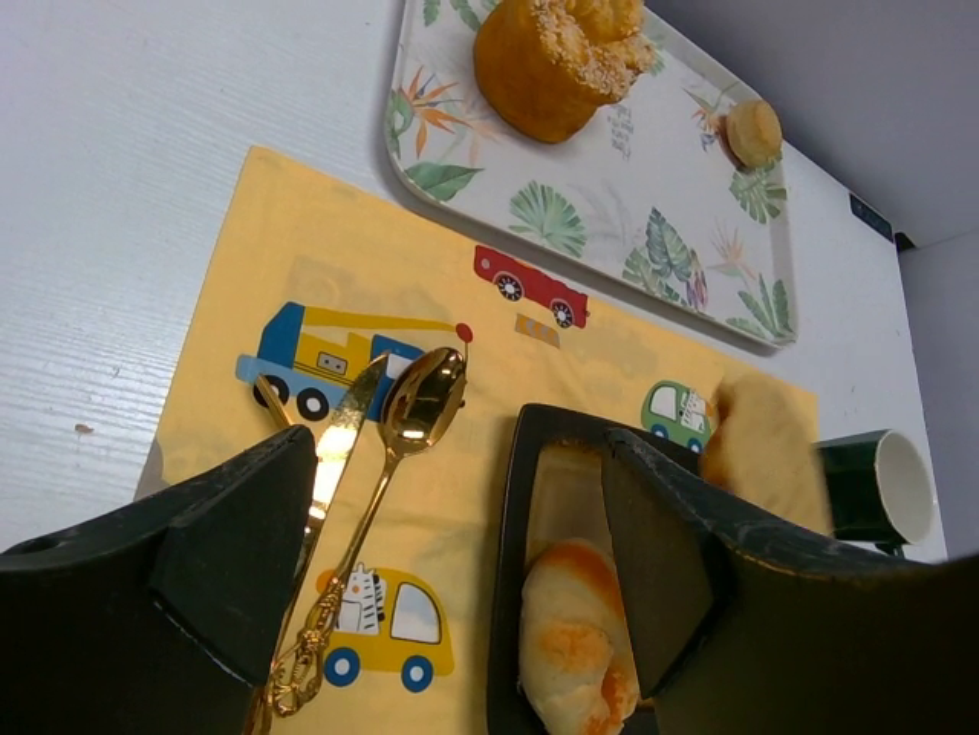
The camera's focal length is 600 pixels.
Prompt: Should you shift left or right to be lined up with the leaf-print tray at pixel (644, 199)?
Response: In this image, the leaf-print tray at pixel (644, 199) sits on the gripper's right.

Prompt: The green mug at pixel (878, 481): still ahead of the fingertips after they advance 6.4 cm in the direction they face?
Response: Yep

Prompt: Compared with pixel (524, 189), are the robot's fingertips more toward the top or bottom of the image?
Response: The robot's fingertips are closer to the bottom edge than pixel (524, 189).

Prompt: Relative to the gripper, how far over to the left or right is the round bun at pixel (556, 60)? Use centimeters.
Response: The left-right offset of the round bun at pixel (556, 60) with respect to the end effector is 5.4 cm right.

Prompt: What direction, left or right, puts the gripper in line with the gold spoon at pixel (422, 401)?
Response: To reach the gold spoon at pixel (422, 401), the hand has to go left.

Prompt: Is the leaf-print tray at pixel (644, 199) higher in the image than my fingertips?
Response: Yep.

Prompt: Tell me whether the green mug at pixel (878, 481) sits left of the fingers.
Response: Nope

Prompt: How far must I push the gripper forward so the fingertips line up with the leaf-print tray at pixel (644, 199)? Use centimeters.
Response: The approach depth from the fingertips to the leaf-print tray at pixel (644, 199) is about 36.6 cm.

